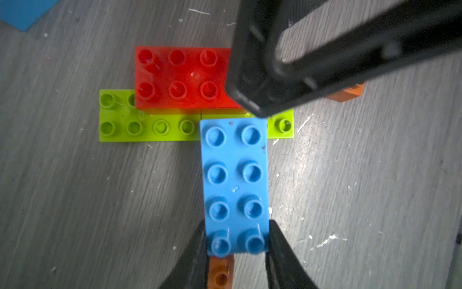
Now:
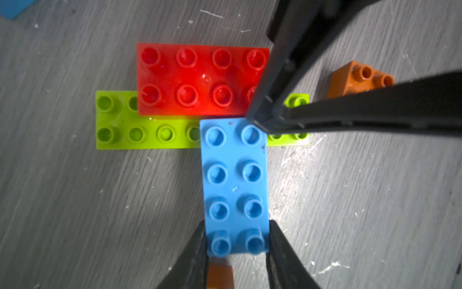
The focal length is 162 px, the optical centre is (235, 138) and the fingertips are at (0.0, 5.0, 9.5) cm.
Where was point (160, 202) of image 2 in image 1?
[161, 185]
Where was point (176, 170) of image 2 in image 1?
[174, 155]
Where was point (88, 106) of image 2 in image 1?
[93, 102]
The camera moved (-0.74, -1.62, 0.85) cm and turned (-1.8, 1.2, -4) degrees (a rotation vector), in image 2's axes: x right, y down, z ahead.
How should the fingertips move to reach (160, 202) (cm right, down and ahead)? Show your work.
Same point in image 1: (161, 185)
Lens distortion: small
Corrected for the turn = (161, 185) rotated by (1.8, -1.2, 4) degrees = (155, 175)
Shift in y = 175 − 202 = -27 px
Pixels from centre = 175 − 138 = 37 px
Depth = (focal length × move down − pixels from centre × move ahead) ÷ shift = (162 × (-1.62) − 37 × 0.85) ÷ (-27) = (-262.44 − 31.45) ÷ (-27) = -293.89 ÷ (-27) = 10.9 cm
Right of the camera ≈ -5.1 cm
Down from the camera ≈ 4.0 cm
From the fingertips = (right, down, depth) − fingertips = (-5.1, 4.0, 10.9) − (0.0, 5.0, 9.5) = (-5.1, -1.0, 1.4) cm
Between the fingers? no
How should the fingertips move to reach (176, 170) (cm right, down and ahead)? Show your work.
Same point in image 1: (174, 155)
Lens distortion: small
Corrected for the turn = (174, 155) rotated by (1.8, -1.2, 4) degrees = (169, 146)
Shift in y = 146 − 170 = -24 px
Pixels from centre = 146 − 138 = 8 px
Depth = (focal length × move down − pixels from centre × move ahead) ÷ shift = (162 × (-1.62) − 8 × 0.85) ÷ (-24) = (-262.44 − 6.8) ÷ (-24) = -269.24 ÷ (-24) = 11.2 cm
Right of the camera = (x − centre x) × depth ÷ focal length = (176 − 235) × 11.2 ÷ 162 = -4.1 cm
Down from the camera = (y − centre y) × depth ÷ focal length = (170 − 138) × 11.2 ÷ 162 = 2.2 cm
From the fingertips = (right, down, depth) − fingertips = (-4.1, 2.2, 11.2) − (0.0, 5.0, 9.5) = (-4.1, -2.8, 1.7) cm
Between the fingers? no
